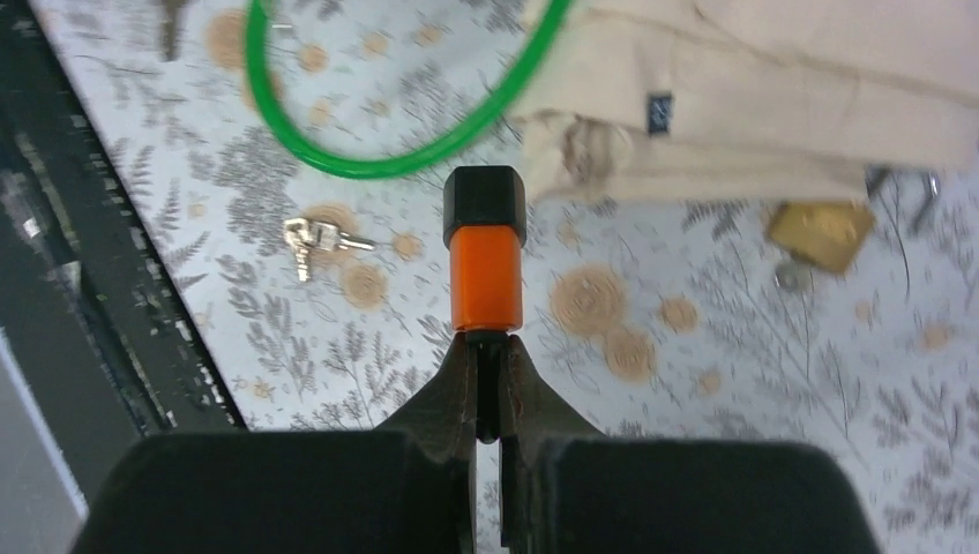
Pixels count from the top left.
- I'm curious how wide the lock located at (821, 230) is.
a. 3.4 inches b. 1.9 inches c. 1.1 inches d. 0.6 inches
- b
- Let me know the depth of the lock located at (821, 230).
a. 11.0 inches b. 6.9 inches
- a
